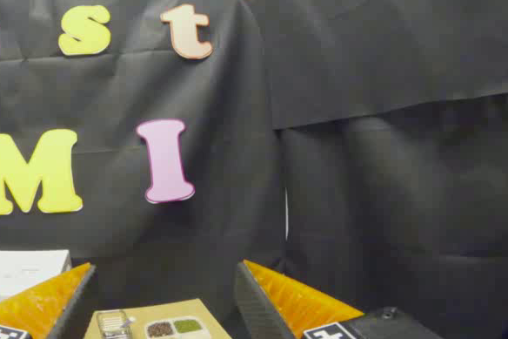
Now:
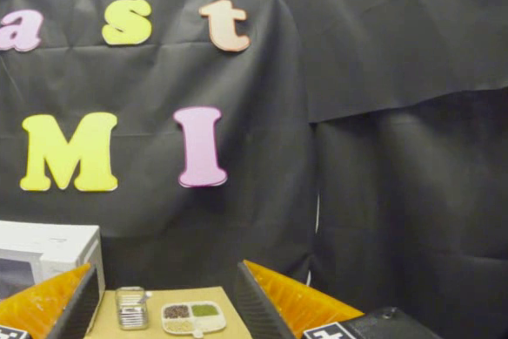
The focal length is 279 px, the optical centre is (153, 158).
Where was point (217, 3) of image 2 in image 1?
[179, 8]
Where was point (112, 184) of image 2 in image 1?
[77, 204]
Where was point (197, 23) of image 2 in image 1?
[158, 29]
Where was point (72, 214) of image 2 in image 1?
[38, 238]
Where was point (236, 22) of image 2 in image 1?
[198, 28]
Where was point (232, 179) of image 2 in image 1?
[199, 192]
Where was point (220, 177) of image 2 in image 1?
[187, 191]
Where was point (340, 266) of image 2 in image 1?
[313, 271]
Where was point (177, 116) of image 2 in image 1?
[140, 130]
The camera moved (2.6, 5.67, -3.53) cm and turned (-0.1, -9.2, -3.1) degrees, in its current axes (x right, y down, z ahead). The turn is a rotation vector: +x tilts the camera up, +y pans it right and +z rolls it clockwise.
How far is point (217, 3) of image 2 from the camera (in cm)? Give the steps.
In image 1: (179, 8)
Lens distortion: too large to triangulate
Estimated depth: about 96.0 cm
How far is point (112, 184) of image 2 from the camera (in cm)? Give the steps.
In image 1: (77, 204)
Lens distortion: too large to triangulate
Estimated depth: about 91.2 cm
